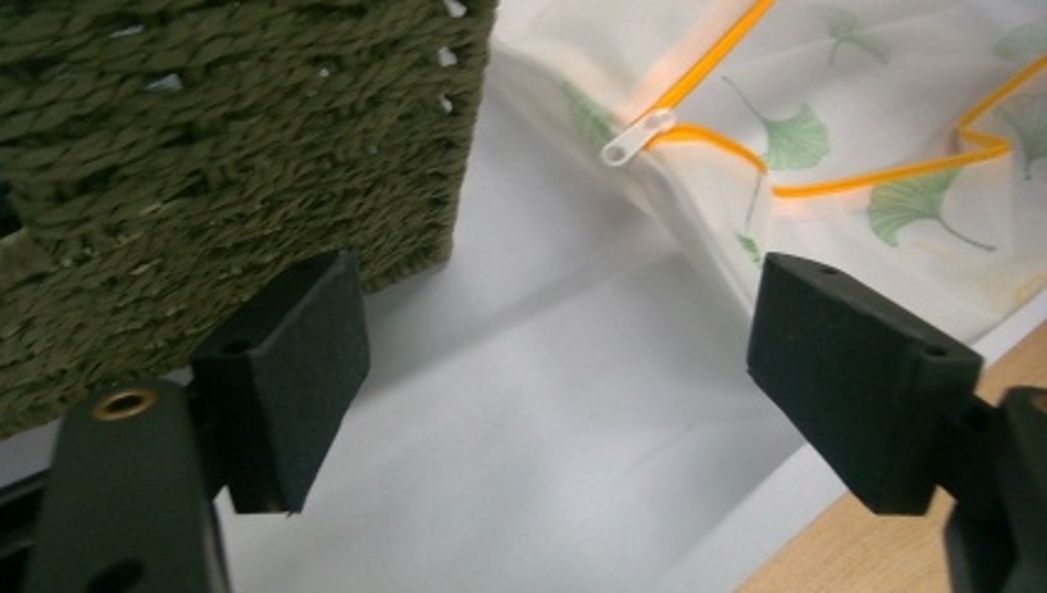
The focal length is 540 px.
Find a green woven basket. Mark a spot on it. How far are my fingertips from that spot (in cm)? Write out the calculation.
Where the fingertips would meet: pixel (547, 273), depth ≈ 10.8 cm
Green woven basket: pixel (238, 134), depth ≈ 9.7 cm
Ahead = object depth - fingertip depth = 9.7 - 10.8 = -1.1 cm
Right of the fingertips ≈ -5.7 cm
Down from the fingertips ≈ -2.5 cm
Distance = sqrt(ahead^2 + right^2 + down^2) = sqrt((-1.1)^2 + (-5.7)^2 + (-2.5)^2) = 6.3 cm
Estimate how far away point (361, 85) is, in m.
0.104
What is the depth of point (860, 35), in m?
0.302
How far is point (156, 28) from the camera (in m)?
0.075
